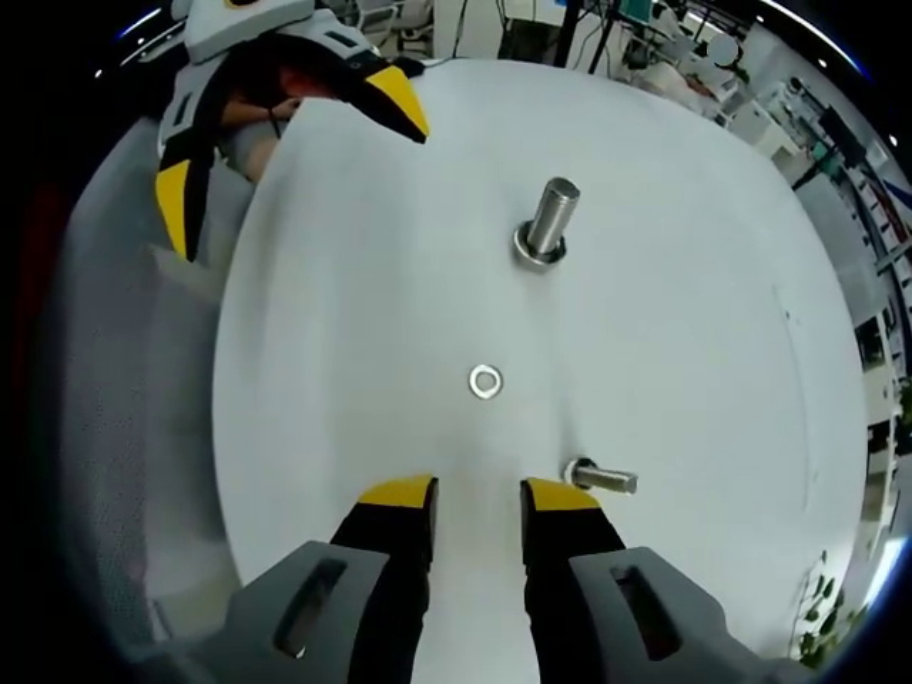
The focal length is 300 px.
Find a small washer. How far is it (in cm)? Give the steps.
Location: (486, 381)
Edge pixels: (473, 393), (497, 369)
Size in the image = √((497 − 473)² + (393 − 369)²) = 34 px
Physical size ≈ 1.9 cm
Depth = focal length × physical size / size in the image = 300 × 1.9 / 34 = 16.8 cm
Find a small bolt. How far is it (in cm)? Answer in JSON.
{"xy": [600, 479], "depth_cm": 12.2}
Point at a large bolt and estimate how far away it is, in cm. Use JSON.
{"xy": [549, 220], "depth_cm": 15.1}
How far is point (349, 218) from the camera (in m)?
0.200
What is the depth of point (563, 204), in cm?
13.7
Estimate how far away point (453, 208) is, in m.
0.206
